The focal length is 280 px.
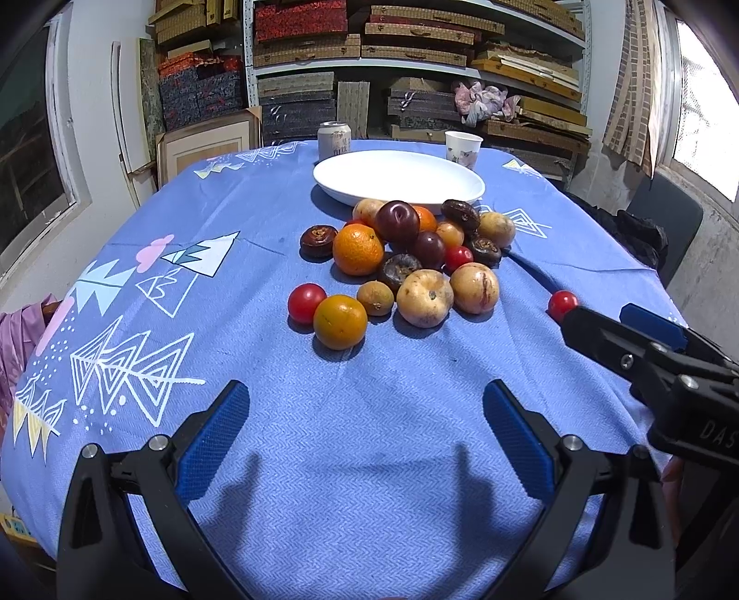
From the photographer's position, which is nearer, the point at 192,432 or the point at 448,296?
the point at 192,432

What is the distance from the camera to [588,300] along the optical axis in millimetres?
232

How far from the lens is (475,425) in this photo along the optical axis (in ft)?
0.500

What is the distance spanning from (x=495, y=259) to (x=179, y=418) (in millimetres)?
311

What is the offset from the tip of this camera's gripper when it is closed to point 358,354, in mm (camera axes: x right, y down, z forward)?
(-4, 1, 66)

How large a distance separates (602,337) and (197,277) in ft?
1.069

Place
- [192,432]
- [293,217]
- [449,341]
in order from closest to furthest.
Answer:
1. [192,432]
2. [449,341]
3. [293,217]

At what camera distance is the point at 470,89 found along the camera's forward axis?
43.12 inches

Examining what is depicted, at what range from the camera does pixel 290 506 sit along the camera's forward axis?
11.9 centimetres

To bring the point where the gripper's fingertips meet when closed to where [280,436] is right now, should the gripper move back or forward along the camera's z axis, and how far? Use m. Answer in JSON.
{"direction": "forward", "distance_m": 0.020}

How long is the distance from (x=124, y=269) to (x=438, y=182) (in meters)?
0.491

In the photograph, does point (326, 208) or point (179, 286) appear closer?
point (179, 286)

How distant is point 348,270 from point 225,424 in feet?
0.590

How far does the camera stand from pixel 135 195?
3.508ft

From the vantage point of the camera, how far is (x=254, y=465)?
13.6 centimetres

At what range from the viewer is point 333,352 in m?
0.199

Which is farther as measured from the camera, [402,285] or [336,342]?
[402,285]

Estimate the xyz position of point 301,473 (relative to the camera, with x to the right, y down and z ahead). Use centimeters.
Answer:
(-3.5, 9.4, 13.5)

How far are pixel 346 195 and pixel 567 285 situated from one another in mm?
268

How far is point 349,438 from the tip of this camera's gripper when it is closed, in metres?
0.049

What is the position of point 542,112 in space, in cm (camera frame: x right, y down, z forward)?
(95.4, -102.9, 104.4)

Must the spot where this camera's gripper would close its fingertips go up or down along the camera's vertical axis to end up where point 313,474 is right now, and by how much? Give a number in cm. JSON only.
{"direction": "down", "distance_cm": 5.9}

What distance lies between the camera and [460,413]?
16.0cm

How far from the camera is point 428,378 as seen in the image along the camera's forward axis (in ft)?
0.592

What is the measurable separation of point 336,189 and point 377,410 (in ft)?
0.860

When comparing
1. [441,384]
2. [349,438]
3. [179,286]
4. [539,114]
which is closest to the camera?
[349,438]

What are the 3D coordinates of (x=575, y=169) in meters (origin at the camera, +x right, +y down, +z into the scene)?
(1.367, -0.876, 1.312)
